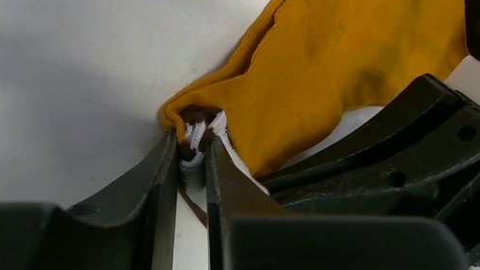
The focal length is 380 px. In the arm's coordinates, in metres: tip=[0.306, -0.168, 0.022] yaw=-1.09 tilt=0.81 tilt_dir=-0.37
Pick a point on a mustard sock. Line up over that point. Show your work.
Mustard sock: at (342, 37)
Going straight down, the gripper lands at: (191, 140)
Gap right in the picture ≈ 0.098 m
Gap up in the picture ≈ 0.028 m
Picture right, in the arm's axes = (cos(yaw), sin(yaw)) = (cos(-1.09), sin(-1.09)) = (0.462, -0.887)
Picture up, in the arm's axes = (-sin(yaw), cos(yaw)) = (0.887, 0.462)
Move = gap right · picture right + gap up · picture up = 0.098 · (0.462, -0.887) + 0.028 · (0.887, 0.462) = (0.070, -0.074) m
Goal = tip + move = (0.306, -0.168) + (0.070, -0.074) = (0.376, -0.242) m
Distance to move = √(0.070² + (-0.074)²) = 0.102 m
Lined up to begin with (within 0.02 m)? 0.102 ≥ 0.02, so no
